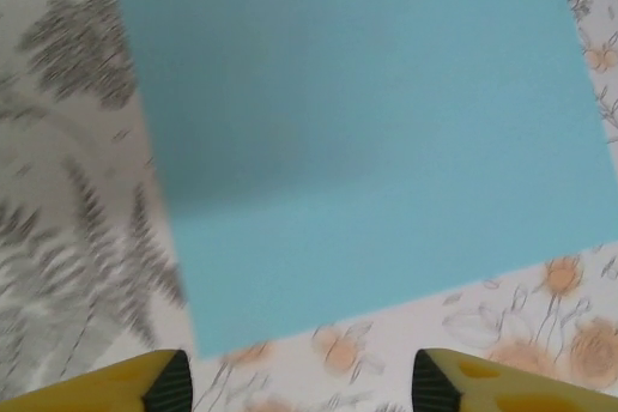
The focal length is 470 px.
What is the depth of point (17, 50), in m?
0.176
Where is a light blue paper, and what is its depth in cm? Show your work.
Position in the image: (373, 115)
Opposite edges: (151, 134), (575, 36)
Span in pixels = √((575 - 151)² + (134 - 36)²) = 435 px
Real span ≈ 19.4 cm
Depth = focal length · real span / span in pixels = 470 · 19.4 / 435 = 21.0 cm
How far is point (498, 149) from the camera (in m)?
0.203
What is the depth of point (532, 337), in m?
0.198
